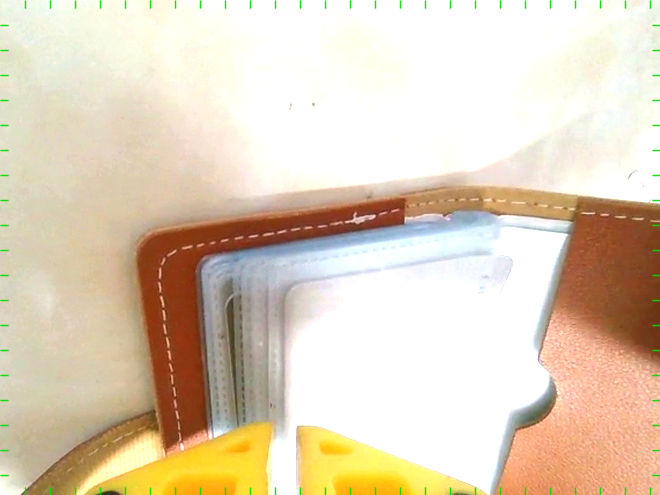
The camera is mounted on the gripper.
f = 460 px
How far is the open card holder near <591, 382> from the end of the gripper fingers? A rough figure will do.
79 millimetres
